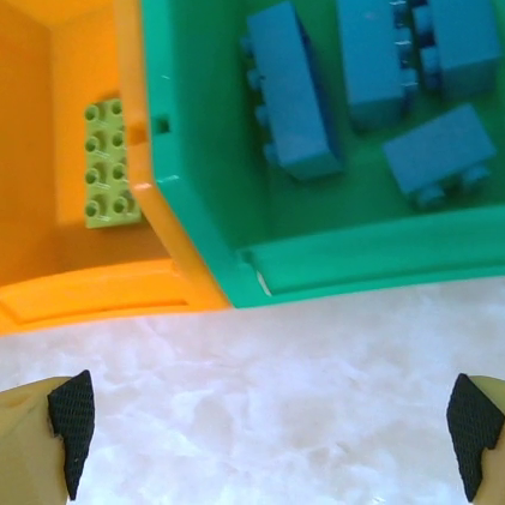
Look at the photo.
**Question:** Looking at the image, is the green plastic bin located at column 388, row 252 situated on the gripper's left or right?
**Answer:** Right.

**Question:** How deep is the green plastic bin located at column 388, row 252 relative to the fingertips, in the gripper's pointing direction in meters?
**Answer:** 0.063 m.

